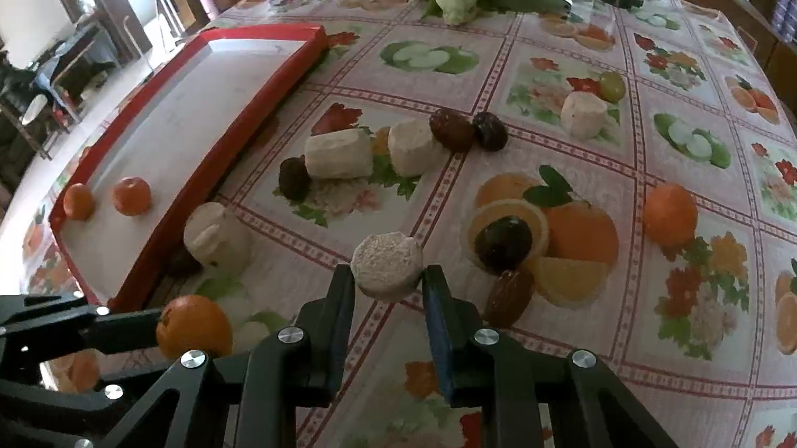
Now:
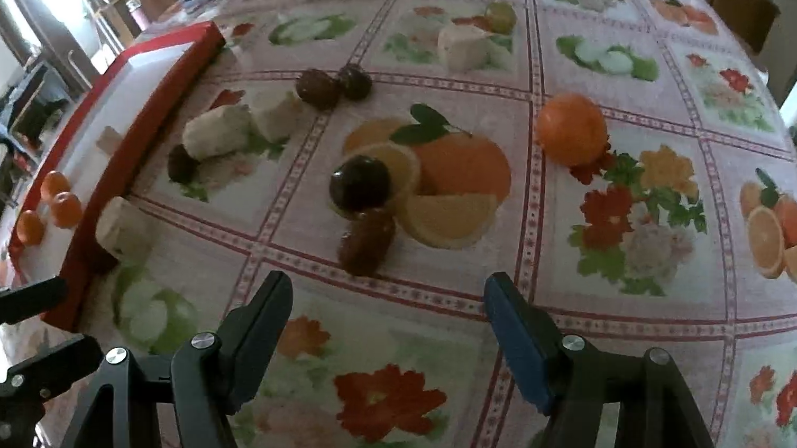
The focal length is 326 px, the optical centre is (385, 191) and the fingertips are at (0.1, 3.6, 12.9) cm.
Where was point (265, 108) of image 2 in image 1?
[410, 146]
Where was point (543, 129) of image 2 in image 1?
[651, 212]
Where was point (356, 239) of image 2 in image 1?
[507, 297]
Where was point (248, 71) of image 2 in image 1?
[361, 89]
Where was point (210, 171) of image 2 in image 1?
[327, 193]
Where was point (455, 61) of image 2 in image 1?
[578, 129]
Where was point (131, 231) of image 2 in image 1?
[230, 244]
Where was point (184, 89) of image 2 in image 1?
[286, 92]
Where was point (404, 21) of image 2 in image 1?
[524, 71]
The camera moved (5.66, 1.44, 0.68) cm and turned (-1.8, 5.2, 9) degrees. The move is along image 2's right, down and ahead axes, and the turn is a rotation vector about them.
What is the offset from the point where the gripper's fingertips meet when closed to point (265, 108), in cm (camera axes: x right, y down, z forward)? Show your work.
Same point in image 1: (410, 146)
Lens distortion: too large to triangulate
Estimated depth ≈ 16.1 cm
Right of the camera ≈ -6.3 cm
Down from the camera ≈ -4.4 cm
From the fingertips = (right, down, depth) − fingertips = (-6.3, -4.4, 16.1) − (0.1, 3.6, 12.9) = (-6.4, -8.0, 3.2) cm
Between the fingers? no
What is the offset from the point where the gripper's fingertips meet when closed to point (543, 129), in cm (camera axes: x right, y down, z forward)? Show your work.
Same point in image 1: (651, 212)
Lens distortion: too large to triangulate
Estimated depth ≈ 13.6 cm
Right of the camera ≈ 7.3 cm
Down from the camera ≈ -2.8 cm
From the fingertips = (right, down, depth) − fingertips = (7.3, -2.8, 13.6) − (0.1, 3.6, 12.9) = (7.2, -6.4, 0.7) cm
Between the fingers? no
